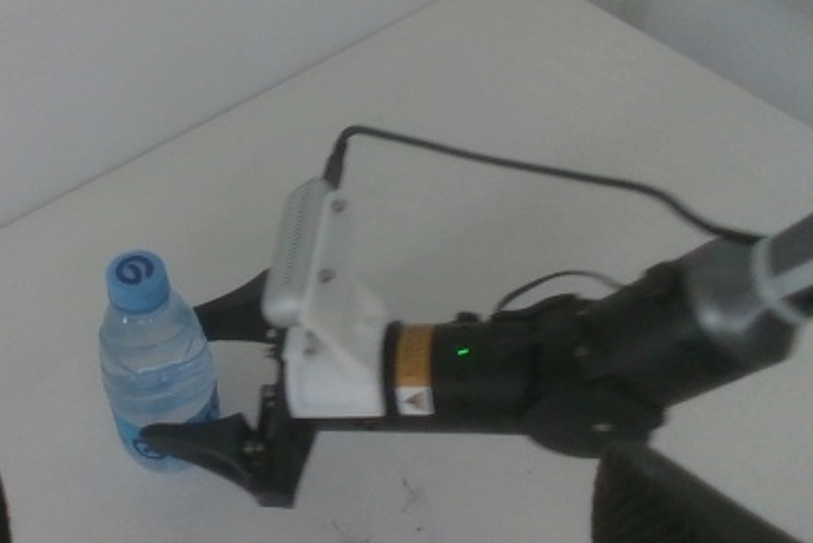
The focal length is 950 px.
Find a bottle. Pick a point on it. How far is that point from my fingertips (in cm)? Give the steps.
Where the fingertips would meet: at (299, 526), depth ≈ 11.9 cm
Bottle: at (155, 368), depth ≈ 52.1 cm
Ahead = object depth − fingertip depth = 52.1 − 11.9 = 40.2 cm
Right of the fingertips ≈ -6.5 cm
Down from the fingertips ≈ 1.9 cm
Total distance = √(ahead² + right² + down²) = √(40.2² + (-6.5)² + 1.9²) = 40.8 cm
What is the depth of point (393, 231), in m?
0.721
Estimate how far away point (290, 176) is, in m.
0.767
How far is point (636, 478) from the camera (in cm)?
10.5
